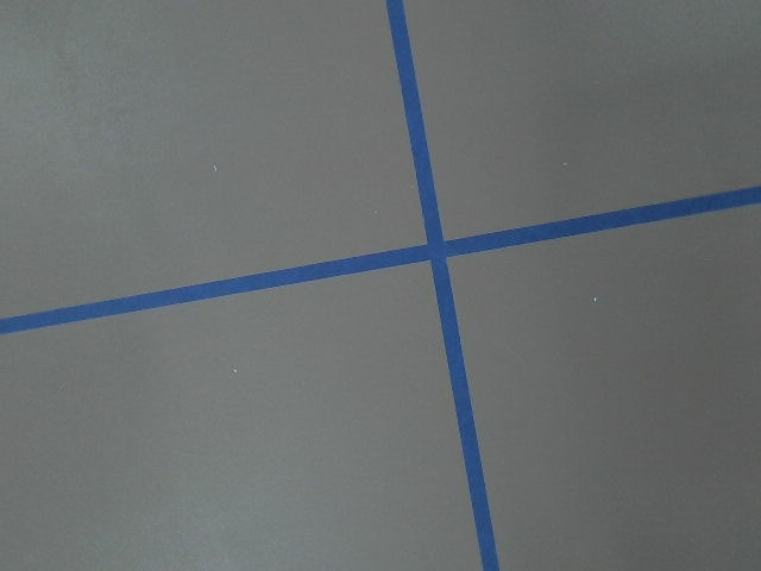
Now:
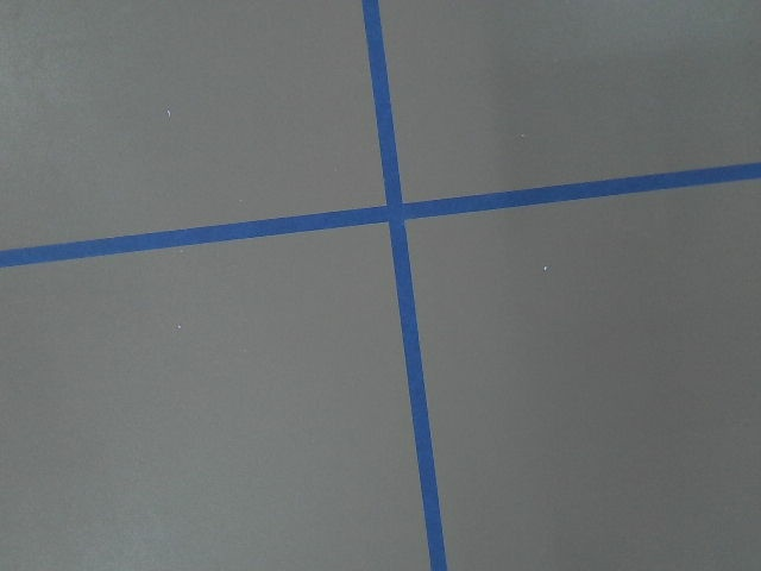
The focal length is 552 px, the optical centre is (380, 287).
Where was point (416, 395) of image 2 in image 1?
[466, 431]
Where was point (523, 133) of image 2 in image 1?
[565, 162]
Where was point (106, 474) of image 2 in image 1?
[176, 509]
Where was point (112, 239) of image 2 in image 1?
[170, 291]
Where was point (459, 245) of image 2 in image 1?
[503, 280]
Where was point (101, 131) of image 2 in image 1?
[155, 190]
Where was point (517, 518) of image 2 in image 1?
[576, 553]
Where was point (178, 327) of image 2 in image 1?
[235, 371]
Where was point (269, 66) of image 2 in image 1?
[306, 115]
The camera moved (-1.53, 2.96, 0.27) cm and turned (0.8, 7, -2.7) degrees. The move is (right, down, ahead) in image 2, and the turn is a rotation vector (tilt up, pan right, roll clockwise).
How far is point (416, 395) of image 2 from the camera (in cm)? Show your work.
Same point in image 1: (466, 431)
Lens distortion: small
With the camera's turn undone = (466, 431) rotated by (-0.8, -7, 2.7) degrees = (391, 440)
Parallax in y = 440 - 395 = 45 px
Pixels from centre = 440 - 287 = 153 px
Depth = (focal length * move down - pixels from centre * move ahead) / parallax = (552 * 2.96 - 153 * 0.27) / 45 = (1633.92 - 41.31) / 45 = 1592.61 / 45 = 35.4 cm
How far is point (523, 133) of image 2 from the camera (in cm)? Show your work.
Same point in image 1: (565, 162)
Lens distortion: small
With the camera's turn undone = (565, 162) rotated by (-0.8, -7, 2.7) degrees = (497, 181)
Parallax in y = 181 - 133 = 48 px
Pixels from centre = 181 - 287 = -106 px
Depth = (focal length * move down - pixels from centre * move ahead) / parallax = (552 * 2.96 - (-106) * 0.27) / 48 = (1633.92 - (-28.62)) / 48 = 1662.54 / 48 = 34.6 cm
